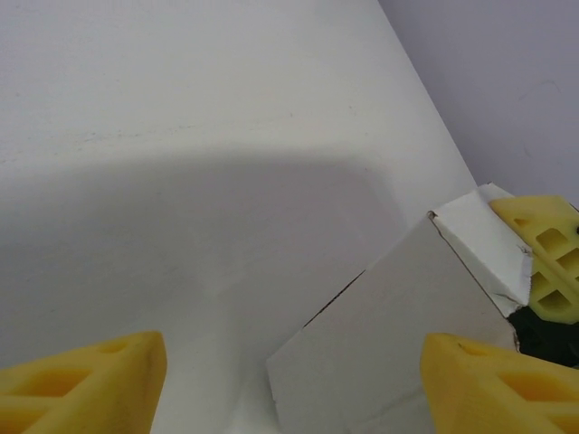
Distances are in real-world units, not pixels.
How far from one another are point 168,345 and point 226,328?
0.094ft

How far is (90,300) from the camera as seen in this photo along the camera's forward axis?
0.415 feet

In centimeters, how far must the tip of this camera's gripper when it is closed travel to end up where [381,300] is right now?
4.5

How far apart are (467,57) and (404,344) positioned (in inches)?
26.31

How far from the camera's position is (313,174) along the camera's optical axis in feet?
0.861

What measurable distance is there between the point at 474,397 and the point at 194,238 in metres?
0.131

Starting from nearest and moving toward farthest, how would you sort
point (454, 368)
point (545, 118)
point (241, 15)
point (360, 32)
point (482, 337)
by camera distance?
point (454, 368) < point (482, 337) < point (241, 15) < point (360, 32) < point (545, 118)

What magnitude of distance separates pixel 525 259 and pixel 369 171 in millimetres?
216

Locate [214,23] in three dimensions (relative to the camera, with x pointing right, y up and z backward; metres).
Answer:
(-0.051, 0.139, -0.252)

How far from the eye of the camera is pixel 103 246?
137 millimetres

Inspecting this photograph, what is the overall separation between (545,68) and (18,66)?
2.262ft

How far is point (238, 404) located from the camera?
0.150 meters

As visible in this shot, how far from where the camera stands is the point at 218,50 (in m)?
0.242

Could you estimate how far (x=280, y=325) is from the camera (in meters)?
0.183

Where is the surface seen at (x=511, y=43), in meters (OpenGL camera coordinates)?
(0.375, 0.289, -0.585)

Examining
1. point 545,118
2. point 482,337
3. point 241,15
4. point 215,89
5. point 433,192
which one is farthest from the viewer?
point 545,118

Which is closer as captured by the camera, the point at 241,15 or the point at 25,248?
the point at 25,248

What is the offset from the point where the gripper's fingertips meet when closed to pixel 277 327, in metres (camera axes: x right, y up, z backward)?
(-0.007, -0.022, -0.088)

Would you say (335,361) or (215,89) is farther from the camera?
(215,89)

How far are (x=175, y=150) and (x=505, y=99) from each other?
621 mm

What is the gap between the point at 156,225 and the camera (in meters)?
0.156

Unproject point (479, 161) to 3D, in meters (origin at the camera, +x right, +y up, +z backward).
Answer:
(0.349, 0.101, -0.639)

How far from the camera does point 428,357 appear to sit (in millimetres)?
88

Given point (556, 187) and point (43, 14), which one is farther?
point (556, 187)

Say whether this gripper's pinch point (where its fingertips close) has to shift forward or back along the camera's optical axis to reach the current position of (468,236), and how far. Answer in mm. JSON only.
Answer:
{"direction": "forward", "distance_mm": 21}

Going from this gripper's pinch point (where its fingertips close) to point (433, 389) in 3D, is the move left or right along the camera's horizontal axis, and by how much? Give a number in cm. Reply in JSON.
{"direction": "right", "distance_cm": 3.4}

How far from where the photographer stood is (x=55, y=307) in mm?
118
